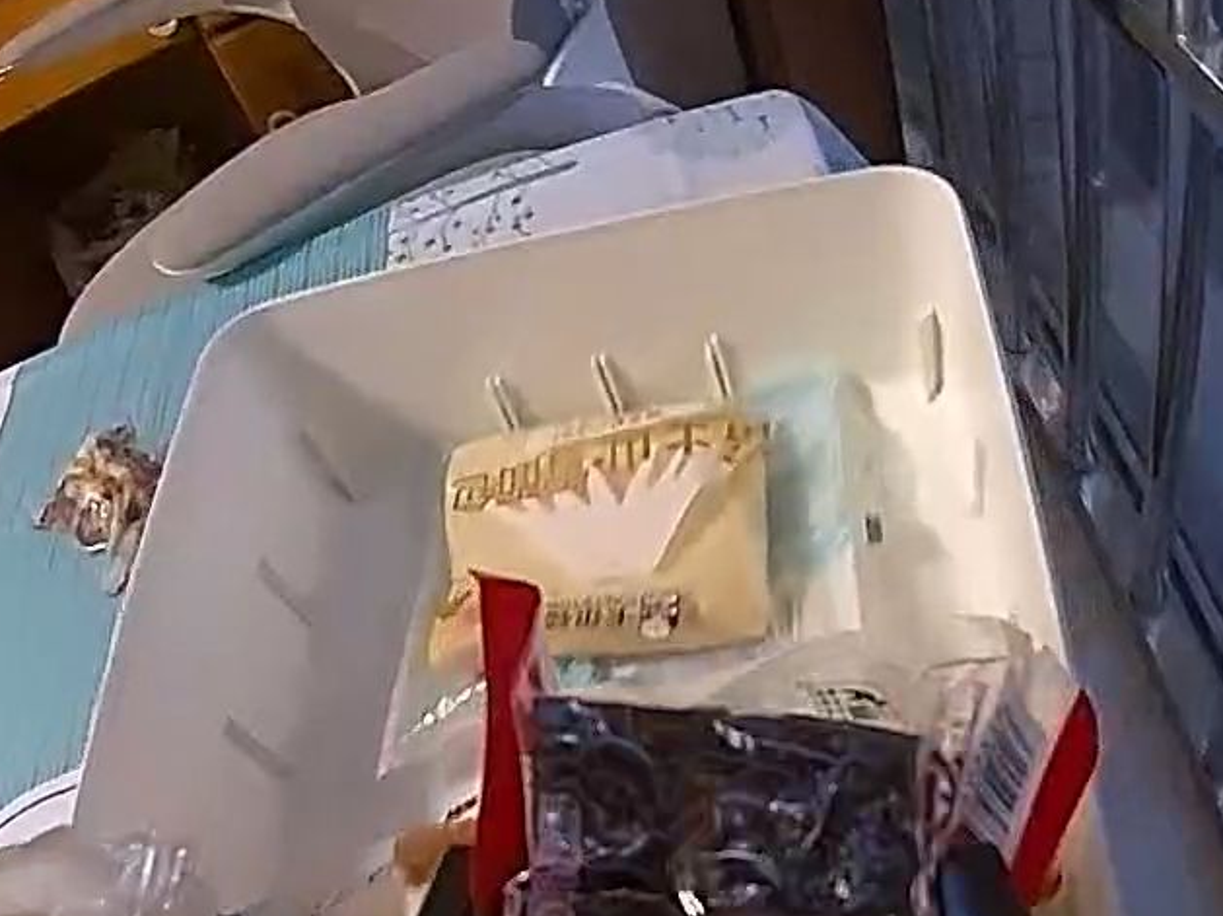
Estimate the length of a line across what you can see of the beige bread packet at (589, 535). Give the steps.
True size: about 10.4 cm
Endpoints: (445, 544), (767, 525)
Size in pixels = sqrt((767 - 445)^2 + (544 - 525)^2) = 323 px
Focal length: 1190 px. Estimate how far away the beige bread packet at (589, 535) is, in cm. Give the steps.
Distance from the camera = focal length * true size / size in pixels = 1190 * 10.4 / 323 = 38.3 cm
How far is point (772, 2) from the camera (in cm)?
85.9
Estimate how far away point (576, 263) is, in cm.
36.4
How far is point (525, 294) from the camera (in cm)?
37.3
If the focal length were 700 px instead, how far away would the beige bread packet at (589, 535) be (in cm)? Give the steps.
Distance from the camera = focal length * true size / size in pixels = 700 * 10.4 / 323 = 22.5 cm
